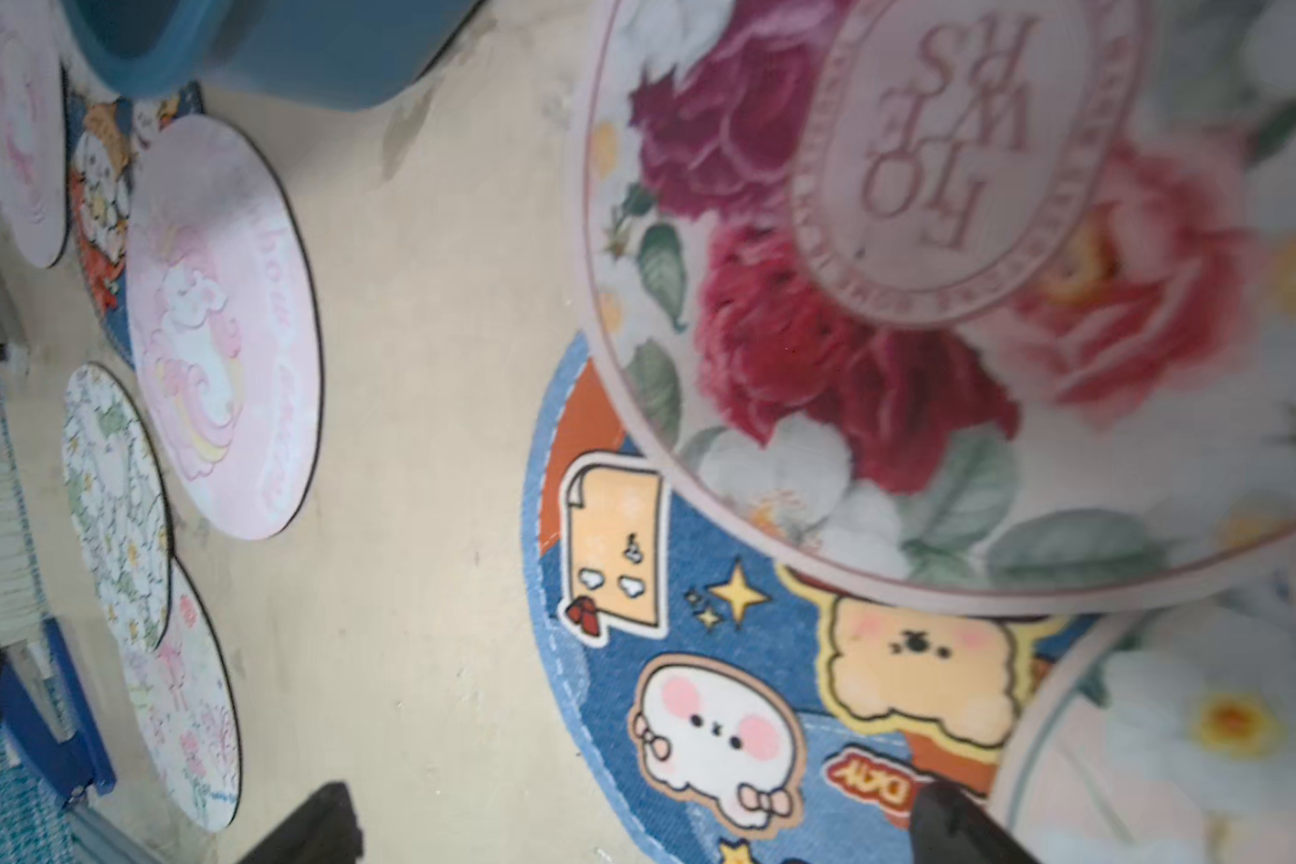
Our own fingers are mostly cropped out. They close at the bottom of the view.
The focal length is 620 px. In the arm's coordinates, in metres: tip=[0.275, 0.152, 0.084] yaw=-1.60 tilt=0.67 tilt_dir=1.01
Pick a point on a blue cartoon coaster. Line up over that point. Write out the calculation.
Blue cartoon coaster: pixel (719, 712)
Where the gripper would land: (798, 660)
Error right in the picture: about -0.021 m
Error up in the picture: about -0.020 m
Picture right, in the arm's axes = (cos(yaw), sin(yaw)) = (cos(-1.60), sin(-1.60)) = (-0.029, -1.000)
Picture up, in the arm's axes = (-sin(yaw), cos(yaw)) = (1.000, -0.029)
Move = error right * picture right + error up * picture up = -0.021 * (-0.029, -1.000) + (-0.020) * (1.000, -0.029) = (-0.019, 0.022) m
Target = tip + move = (0.275, 0.152) + (-0.019, 0.022) = (0.256, 0.174) m
Length of the move = sqrt((-0.019)^2 + 0.022^2) = 0.029 m
Already lined up (within 0.02 m)? 0.029 >= 0.02, so no
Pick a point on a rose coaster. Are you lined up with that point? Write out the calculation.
Rose coaster: pixel (1004, 247)
Where the gripper would land: (798, 660)
Error right in the picture: about 0.037 m
Error up in the picture: about 0.088 m
Picture right, in the arm's axes = (cos(yaw), sin(yaw)) = (cos(-1.60), sin(-1.60)) = (-0.029, -1.000)
Picture up, in the arm's axes = (-sin(yaw), cos(yaw)) = (1.000, -0.029)
Move = error right * picture right + error up * picture up = 0.037 * (-0.029, -1.000) + 0.088 * (1.000, -0.029) = (0.087, -0.040) m
Target = tip + move = (0.275, 0.152) + (0.087, -0.040) = (0.362, 0.112) m
Length of the move = sqrt(0.087^2 + (-0.040)^2) = 0.096 m
Lined up (within 0.02 m)? 0.096 >= 0.02, so no
